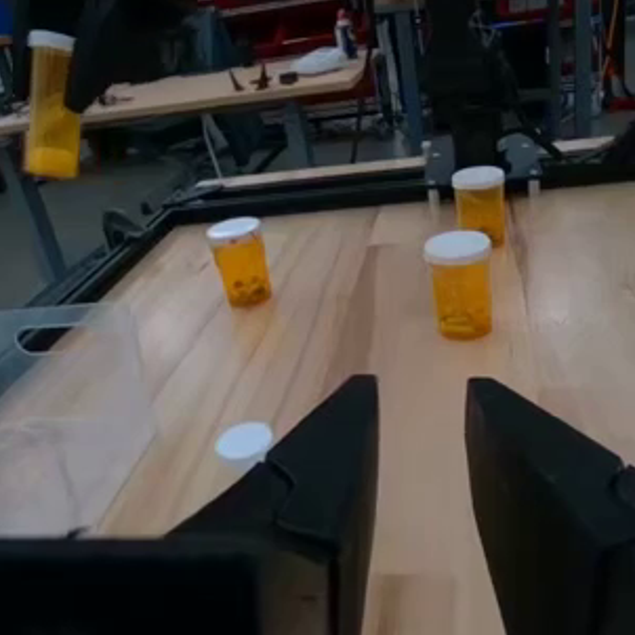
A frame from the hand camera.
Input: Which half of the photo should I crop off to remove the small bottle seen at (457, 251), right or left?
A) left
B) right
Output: B)
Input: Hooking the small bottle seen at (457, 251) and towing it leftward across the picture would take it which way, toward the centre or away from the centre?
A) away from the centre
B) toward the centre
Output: B)
